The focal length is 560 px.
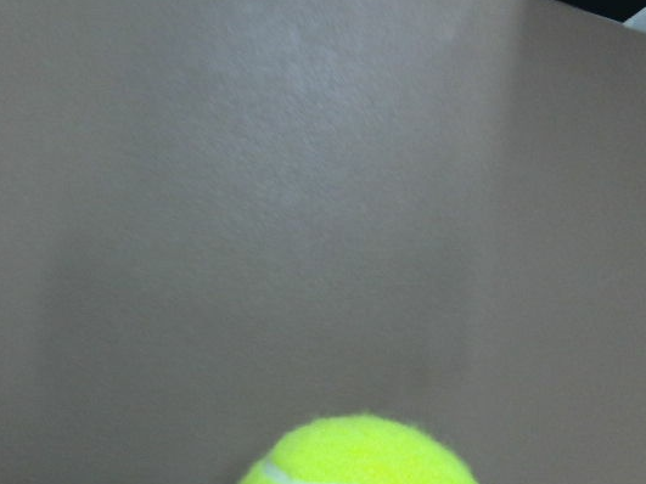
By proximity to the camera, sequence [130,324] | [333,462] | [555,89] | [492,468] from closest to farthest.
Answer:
[333,462]
[130,324]
[492,468]
[555,89]

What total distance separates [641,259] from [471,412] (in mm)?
95

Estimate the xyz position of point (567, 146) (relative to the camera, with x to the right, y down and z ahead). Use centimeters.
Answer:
(9.6, -3.8, 22.3)

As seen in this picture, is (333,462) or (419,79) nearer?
(333,462)

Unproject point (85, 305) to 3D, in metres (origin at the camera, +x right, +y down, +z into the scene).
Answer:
(-0.074, 0.020, 0.172)

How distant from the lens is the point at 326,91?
0.655ft

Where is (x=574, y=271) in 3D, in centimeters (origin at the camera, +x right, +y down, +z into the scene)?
(9.6, 1.1, 21.8)

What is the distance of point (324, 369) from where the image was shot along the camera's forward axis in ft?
0.620

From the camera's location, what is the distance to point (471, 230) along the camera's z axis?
0.684 feet

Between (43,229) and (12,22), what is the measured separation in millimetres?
67

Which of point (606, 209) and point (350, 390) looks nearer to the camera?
point (350, 390)

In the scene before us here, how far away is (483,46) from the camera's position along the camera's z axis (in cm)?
21.8

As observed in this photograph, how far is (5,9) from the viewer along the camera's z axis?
175mm

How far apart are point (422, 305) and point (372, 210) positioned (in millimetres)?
38

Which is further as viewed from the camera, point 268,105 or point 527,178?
point 527,178

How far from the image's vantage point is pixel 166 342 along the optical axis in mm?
177

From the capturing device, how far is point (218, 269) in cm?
18.4

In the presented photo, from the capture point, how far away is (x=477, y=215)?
210mm

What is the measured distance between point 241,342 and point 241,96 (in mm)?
83

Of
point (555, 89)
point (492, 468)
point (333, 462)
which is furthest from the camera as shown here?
point (555, 89)

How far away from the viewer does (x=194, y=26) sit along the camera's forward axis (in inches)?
7.47

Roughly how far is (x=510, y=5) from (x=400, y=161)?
3.19 inches

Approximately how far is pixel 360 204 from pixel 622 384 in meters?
0.123
